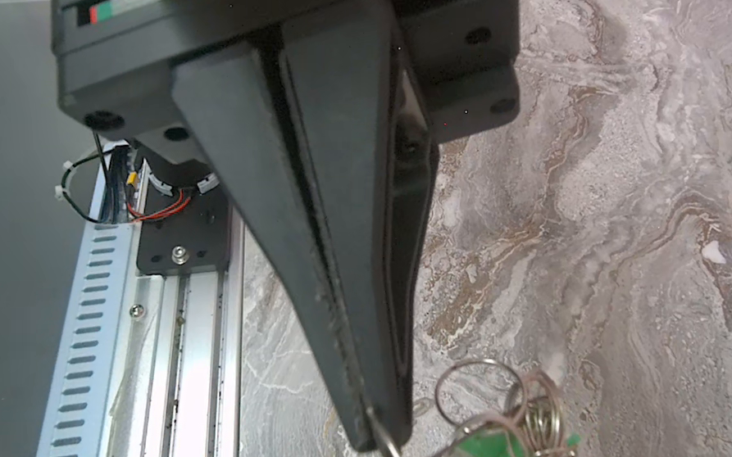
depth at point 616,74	0.561 m.
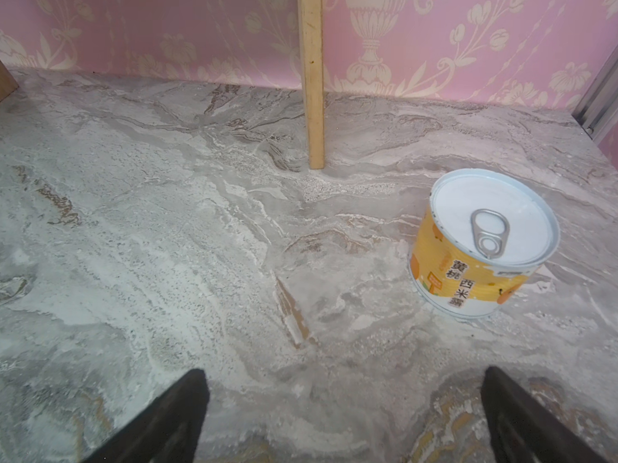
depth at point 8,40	0.466 m.
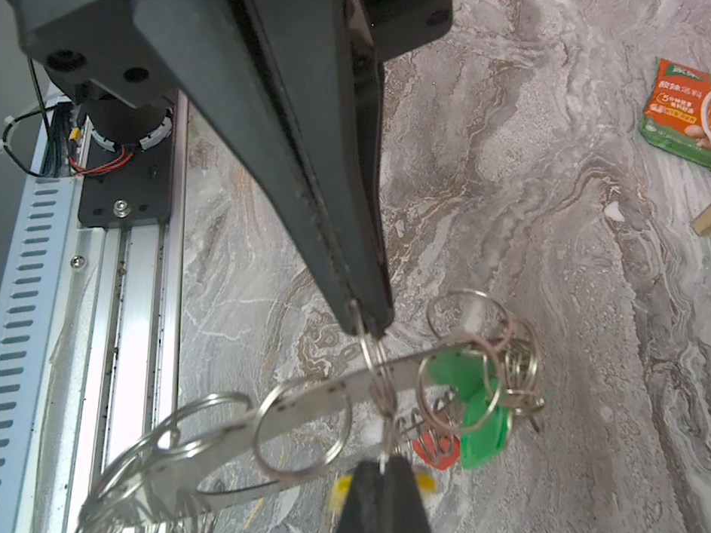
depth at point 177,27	0.100 m.
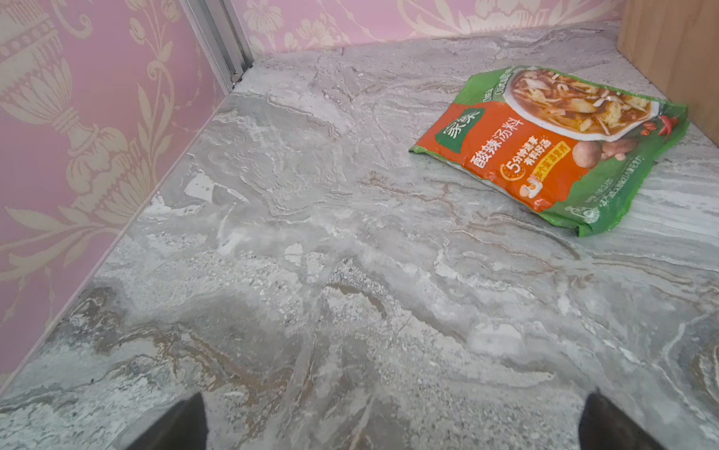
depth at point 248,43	0.490 m.
